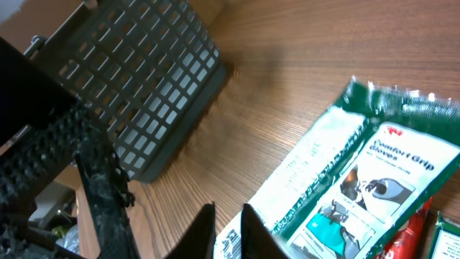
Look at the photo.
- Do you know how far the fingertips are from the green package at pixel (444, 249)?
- 16.2 cm
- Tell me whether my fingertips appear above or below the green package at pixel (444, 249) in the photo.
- above
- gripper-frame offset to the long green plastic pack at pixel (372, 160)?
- 13.7 cm right, then 4.8 cm down, then 11.7 cm forward
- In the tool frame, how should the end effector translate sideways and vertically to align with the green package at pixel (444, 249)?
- 14.4 cm right, then 6.6 cm down
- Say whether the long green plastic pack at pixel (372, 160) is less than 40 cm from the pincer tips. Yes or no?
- yes
